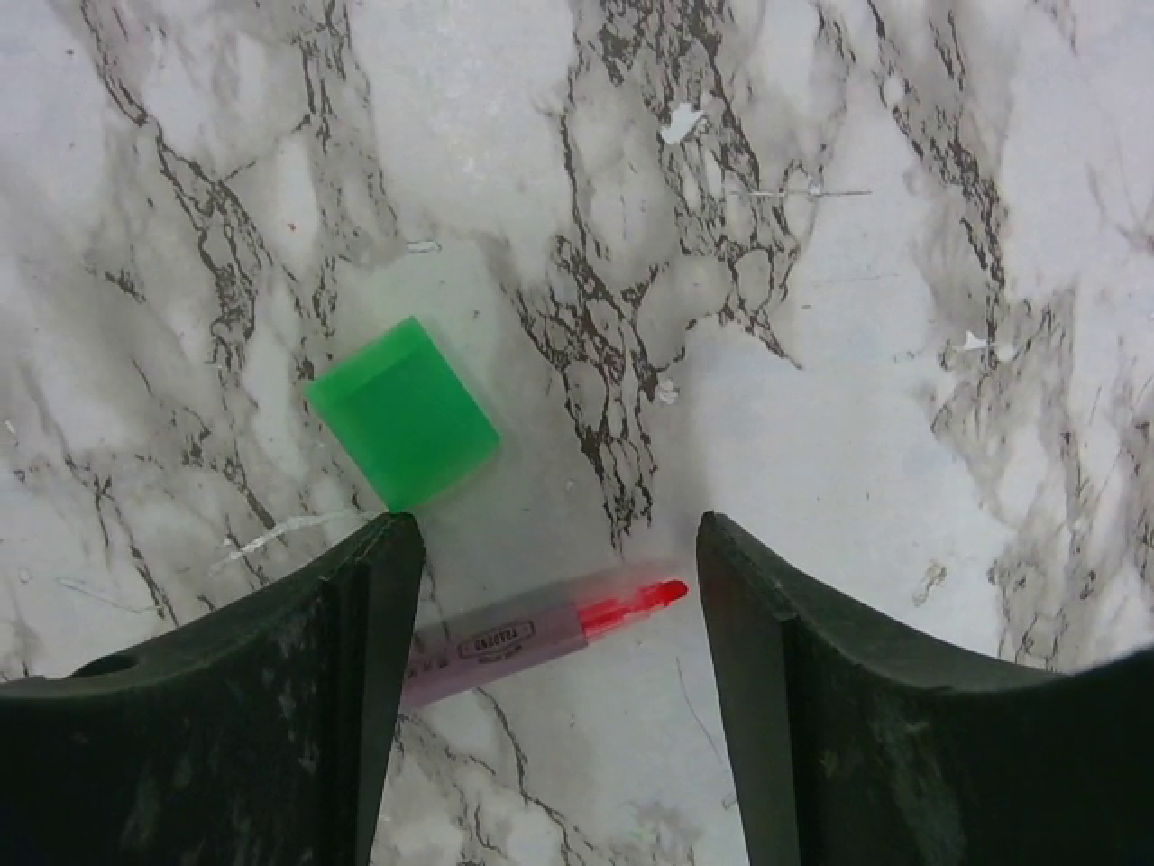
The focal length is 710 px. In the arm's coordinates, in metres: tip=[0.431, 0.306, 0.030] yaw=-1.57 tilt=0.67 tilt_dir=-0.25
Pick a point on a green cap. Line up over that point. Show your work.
Green cap: at (402, 410)
Spot straight below the gripper: (548, 515)
Offset right in the image ≈ -0.029 m
Offset up in the image ≈ 0.028 m
Image right, in the arm's axes = (cos(yaw), sin(yaw)) = (cos(-1.57), sin(-1.57)) = (0.001, -1.000)
Image up, in the arm's axes = (-sin(yaw), cos(yaw)) = (1.000, 0.001)
Move = offset right · image right + offset up · image up = -0.029 · (0.001, -1.000) + 0.028 · (1.000, 0.001) = (0.028, 0.029) m
Target = tip + move = (0.431, 0.306) + (0.028, 0.029) = (0.459, 0.335) m
Length of the move = √(0.028² + 0.029²) = 0.040 m
Already lined up (within 0.02 m)? 0.040 ≥ 0.02, so no
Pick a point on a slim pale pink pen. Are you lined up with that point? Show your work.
Slim pale pink pen: at (523, 641)
Spot straight below the gripper: (548, 515)
Offset right in the image ≈ -0.007 m
Offset up in the image ≈ -0.026 m
Image right, in the arm's axes = (cos(yaw), sin(yaw)) = (cos(-1.57), sin(-1.57)) = (0.001, -1.000)
Image up, in the arm's axes = (-sin(yaw), cos(yaw)) = (1.000, 0.001)
Move = offset right · image right + offset up · image up = -0.007 · (0.001, -1.000) + (-0.026) · (1.000, 0.001) = (-0.026, 0.007) m
Target = tip + move = (0.431, 0.306) + (-0.026, 0.007) = (0.405, 0.313) m
Length of the move = √((-0.026)² + 0.007²) = 0.027 m
Lined up (within 0.02 m)? 0.027 ≥ 0.02, so no
